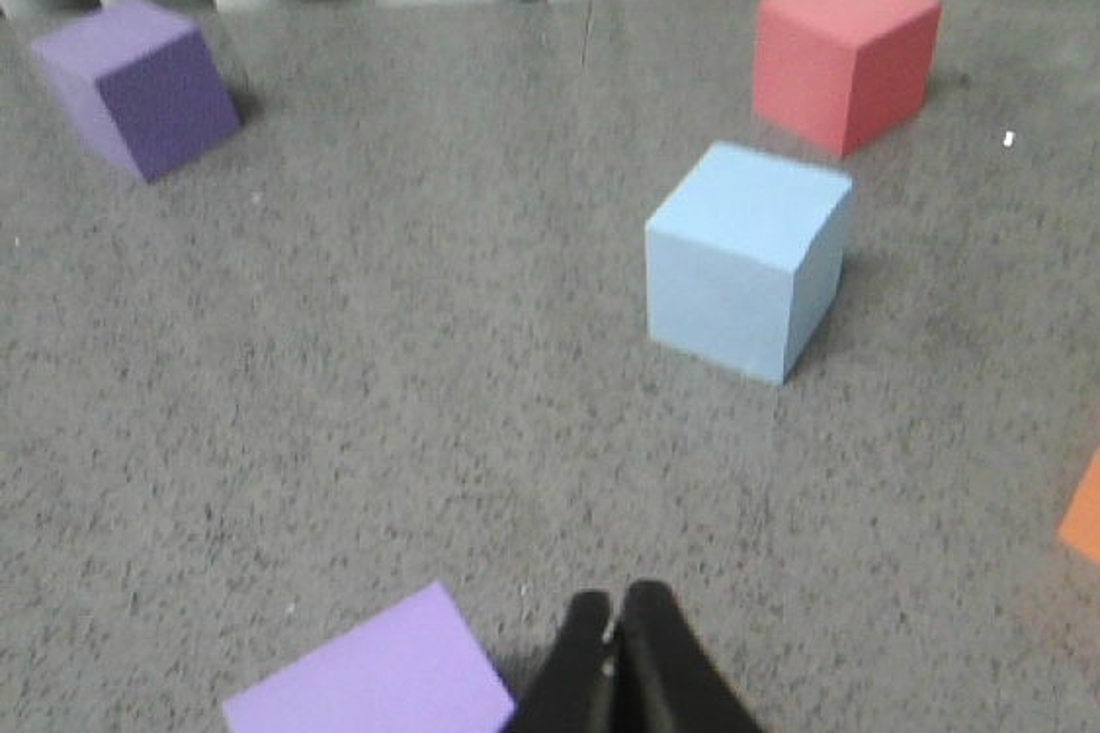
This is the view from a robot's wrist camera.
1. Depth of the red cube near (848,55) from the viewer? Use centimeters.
I'd estimate 44 centimeters.
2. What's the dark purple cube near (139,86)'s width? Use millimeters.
About 83 millimeters across.
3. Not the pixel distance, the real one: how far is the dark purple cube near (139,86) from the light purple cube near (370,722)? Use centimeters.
Estimated: 36 centimeters.
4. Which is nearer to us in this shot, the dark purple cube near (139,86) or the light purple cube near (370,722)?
Looks like the light purple cube.
